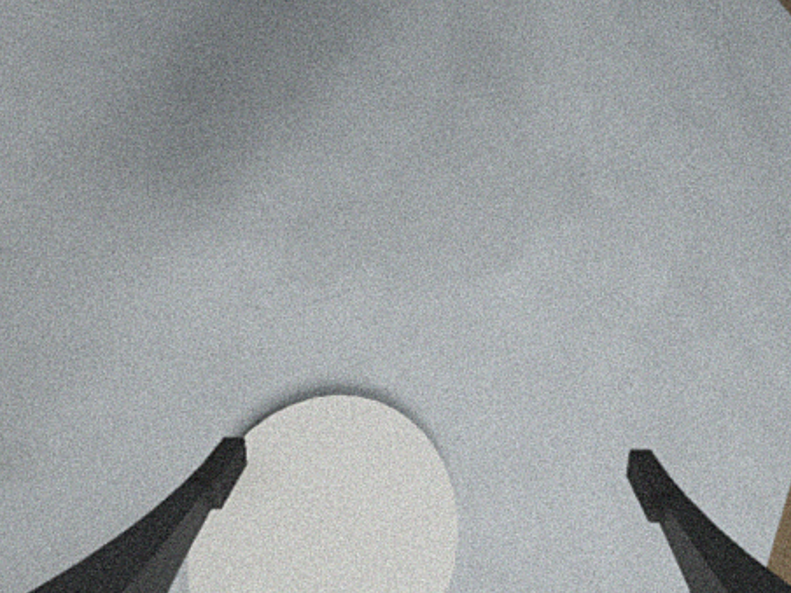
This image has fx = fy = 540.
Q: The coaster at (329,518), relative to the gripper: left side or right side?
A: left
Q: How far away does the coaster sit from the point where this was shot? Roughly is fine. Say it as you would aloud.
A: eight inches
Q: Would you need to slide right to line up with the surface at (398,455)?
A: no
